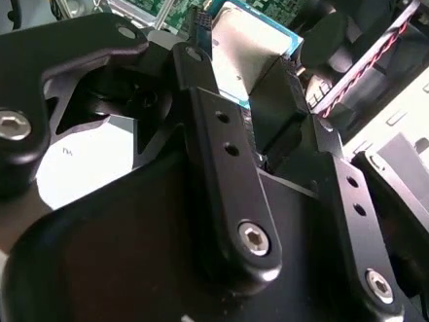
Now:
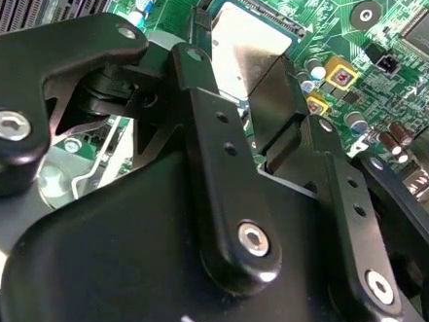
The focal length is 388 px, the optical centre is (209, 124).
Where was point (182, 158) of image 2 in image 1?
on the gripper
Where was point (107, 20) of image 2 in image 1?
on the gripper
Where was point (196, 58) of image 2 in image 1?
on the gripper
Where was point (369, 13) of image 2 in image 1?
out of view
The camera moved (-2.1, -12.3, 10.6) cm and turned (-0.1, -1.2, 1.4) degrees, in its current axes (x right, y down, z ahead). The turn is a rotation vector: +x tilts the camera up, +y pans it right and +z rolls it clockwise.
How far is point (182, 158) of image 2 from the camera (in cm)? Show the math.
Match in image 1: it moves with the camera, so can't triangulate
Estimated depth ≈ 8.5 cm
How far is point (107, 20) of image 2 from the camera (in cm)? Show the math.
Match in image 1: it moves with the camera, so can't triangulate
Estimated depth ≈ 11.0 cm
